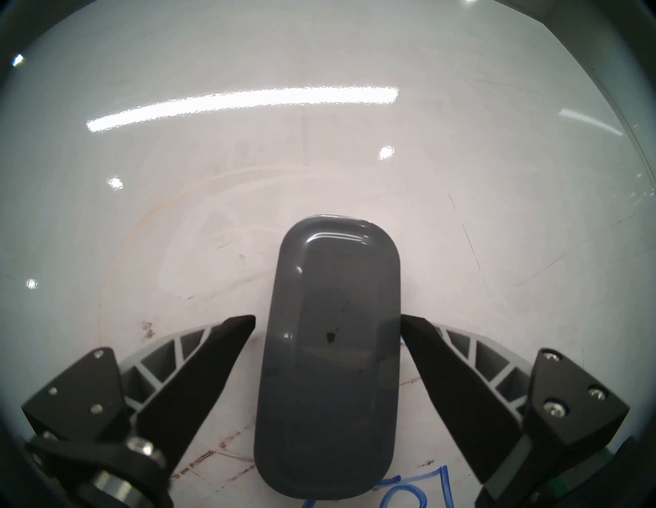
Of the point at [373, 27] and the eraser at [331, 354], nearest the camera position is the eraser at [331, 354].
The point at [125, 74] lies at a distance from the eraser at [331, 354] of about 10.5in.
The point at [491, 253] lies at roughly 6.2in from the camera.
